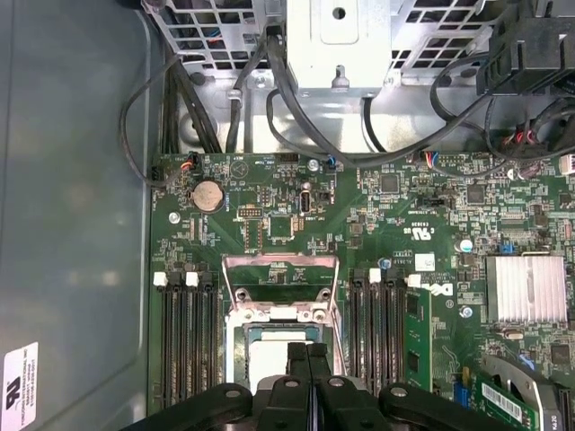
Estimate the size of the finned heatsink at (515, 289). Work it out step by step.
True span ≈ 4.9 cm
Endpoints: (487, 289), (565, 289)
Apparent span = 565 − 487 = 78 px
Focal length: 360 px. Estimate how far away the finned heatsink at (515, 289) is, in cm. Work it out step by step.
Depth = focal length × true span ÷ apparent span = 360 × 4.9 ÷ 78 = 22.6 cm
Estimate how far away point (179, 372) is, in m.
0.233
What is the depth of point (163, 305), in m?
0.234
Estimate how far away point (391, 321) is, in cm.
23.2
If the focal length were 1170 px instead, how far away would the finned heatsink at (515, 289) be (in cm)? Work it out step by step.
Depth = focal length × true span ÷ apparent span = 1170 × 4.9 ÷ 78 = 73.5 cm
